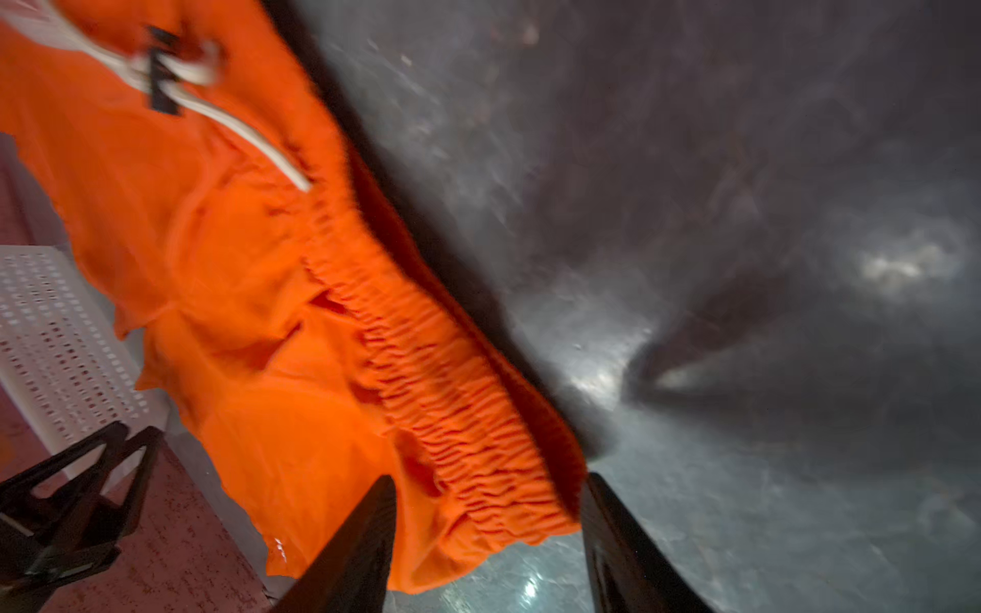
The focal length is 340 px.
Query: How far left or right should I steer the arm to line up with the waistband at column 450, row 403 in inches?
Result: 0.4 inches to the left to line up with the waistband at column 450, row 403.
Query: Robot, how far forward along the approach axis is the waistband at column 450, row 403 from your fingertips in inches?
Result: Around 1.2 inches to go.
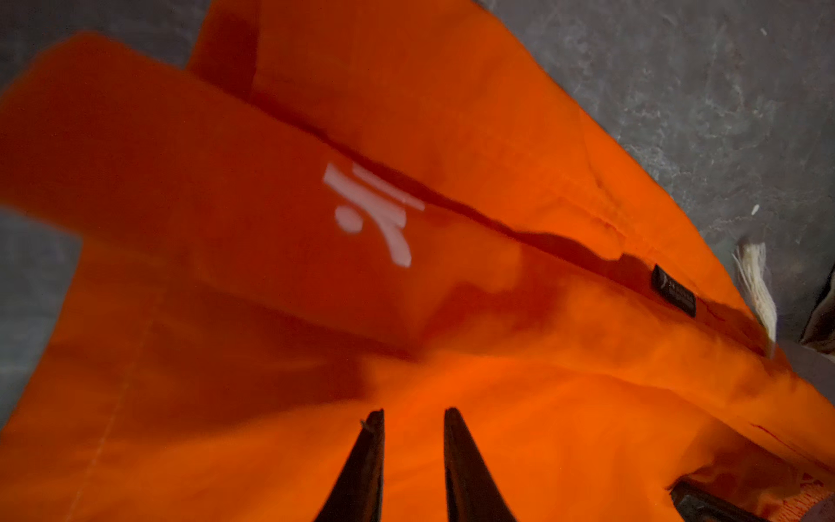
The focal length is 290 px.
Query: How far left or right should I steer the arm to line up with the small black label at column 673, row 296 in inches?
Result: 5.7 inches to the right to line up with the small black label at column 673, row 296.
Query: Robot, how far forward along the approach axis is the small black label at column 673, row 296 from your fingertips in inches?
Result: Around 2.8 inches to go.
